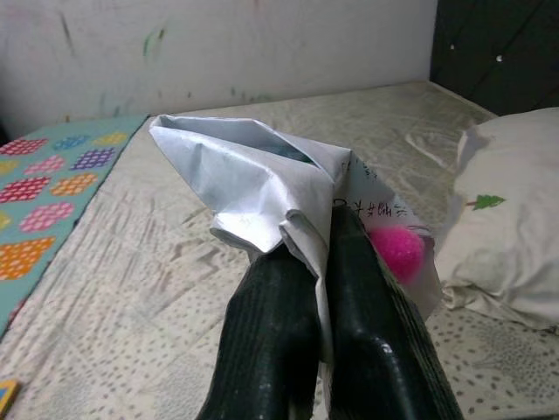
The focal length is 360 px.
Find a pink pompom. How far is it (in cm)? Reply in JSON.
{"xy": [400, 247], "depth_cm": 10.7}
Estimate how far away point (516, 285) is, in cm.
47.2
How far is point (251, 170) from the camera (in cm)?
7.8
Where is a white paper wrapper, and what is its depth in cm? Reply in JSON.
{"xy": [271, 184], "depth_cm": 7.4}
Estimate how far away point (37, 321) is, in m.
0.597
